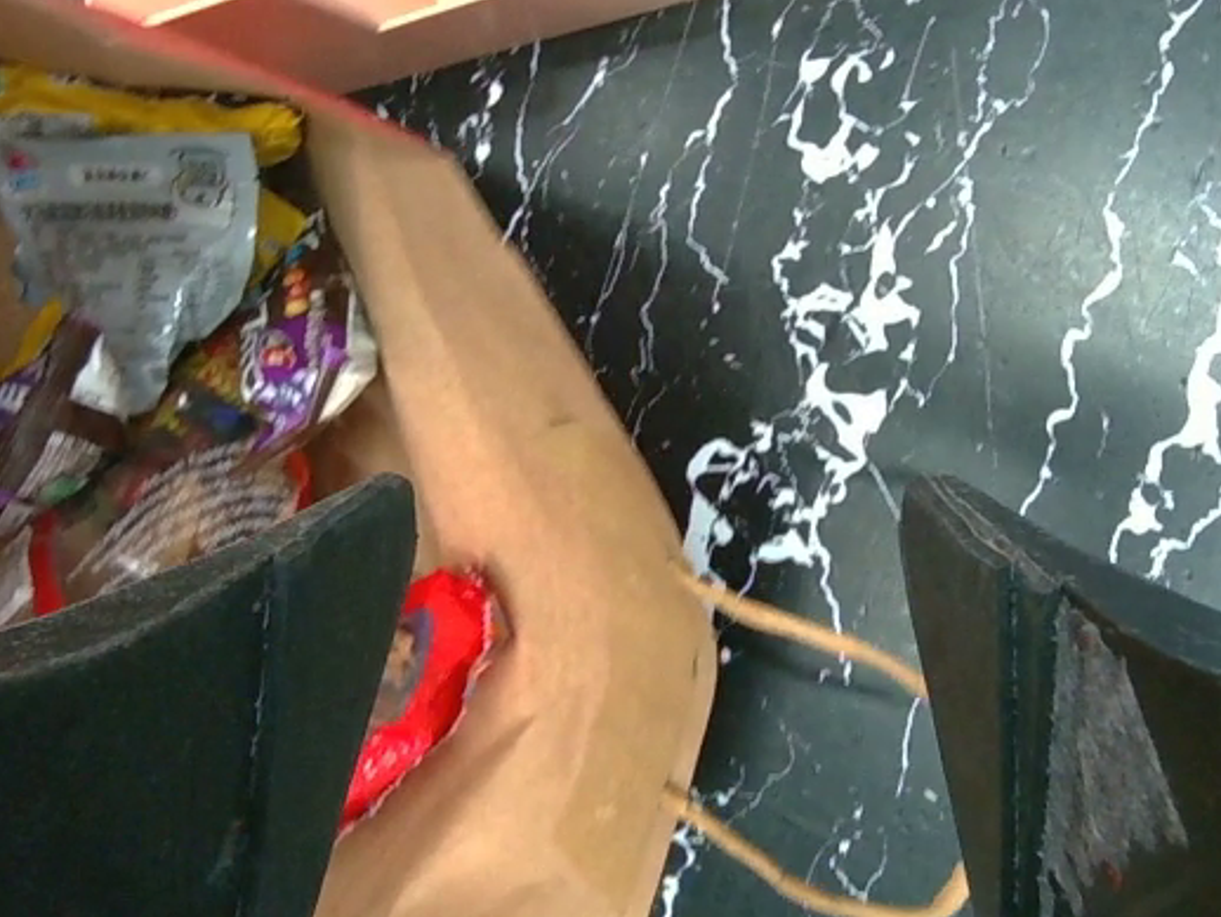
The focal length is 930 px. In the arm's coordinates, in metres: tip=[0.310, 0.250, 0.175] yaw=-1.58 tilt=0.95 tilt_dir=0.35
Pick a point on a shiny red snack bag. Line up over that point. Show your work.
Shiny red snack bag: at (449, 635)
Spot straight below the gripper: (890, 434)
Offset right in the image ≈ -0.133 m
Offset up in the image ≈ -0.067 m
Image right, in the arm's axes = (cos(yaw), sin(yaw)) = (cos(-1.58), sin(-1.58)) = (-0.009, -1.000)
Image up, in the arm's axes = (-sin(yaw), cos(yaw)) = (1.000, -0.009)
Move = offset right · image right + offset up · image up = -0.133 · (-0.009, -1.000) + (-0.067) · (1.000, -0.009) = (-0.066, 0.134) m
Goal = tip + move = (0.310, 0.250) + (-0.066, 0.134) = (0.244, 0.384) m
Distance to move = √((-0.066)² + 0.134²) = 0.149 m
Lined up to begin with (within 0.02 m)? 0.149 ≥ 0.02, so no
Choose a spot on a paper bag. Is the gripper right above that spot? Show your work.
Paper bag: at (526, 835)
Spot straight below the gripper: (890, 434)
Offset right in the image ≈ -0.101 m
Offset up in the image ≈ -0.125 m
Image right, in the arm's axes = (cos(yaw), sin(yaw)) = (cos(-1.58), sin(-1.58)) = (-0.009, -1.000)
Image up, in the arm's axes = (-sin(yaw), cos(yaw)) = (1.000, -0.009)
Move = offset right · image right + offset up · image up = -0.101 · (-0.009, -1.000) + (-0.125) · (1.000, -0.009) = (-0.124, 0.102) m
Goal = tip + move = (0.310, 0.250) + (-0.124, 0.102) = (0.186, 0.352) m
Distance to move = √((-0.124)² + 0.102²) = 0.161 m
Lined up (within 0.02 m)? 0.161 ≥ 0.02, so no
